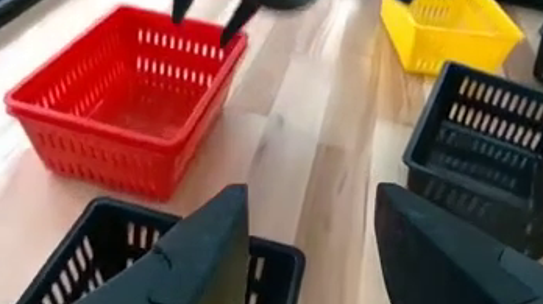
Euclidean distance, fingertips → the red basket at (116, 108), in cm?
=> 31.7 centimetres.
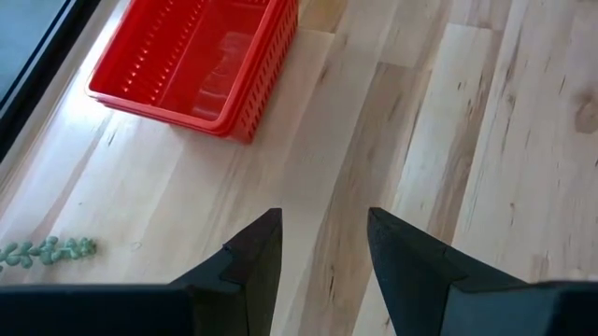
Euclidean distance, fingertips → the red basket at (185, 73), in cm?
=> 22.1 centimetres.
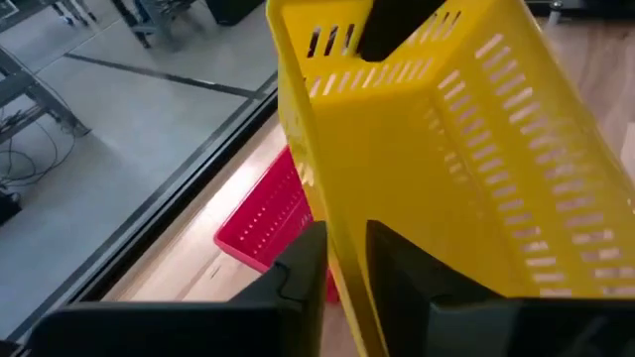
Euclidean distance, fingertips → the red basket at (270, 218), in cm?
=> 22.1 centimetres.
